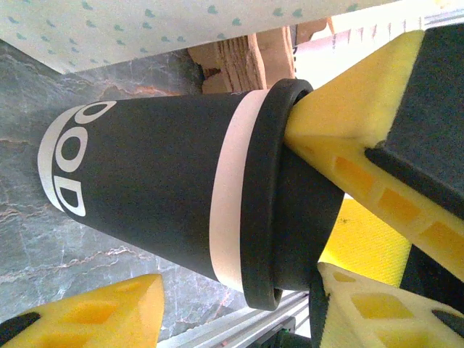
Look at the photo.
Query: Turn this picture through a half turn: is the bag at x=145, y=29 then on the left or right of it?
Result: right
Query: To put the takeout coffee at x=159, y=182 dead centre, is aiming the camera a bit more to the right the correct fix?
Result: no
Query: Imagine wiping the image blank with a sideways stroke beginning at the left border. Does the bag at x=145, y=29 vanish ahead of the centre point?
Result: yes
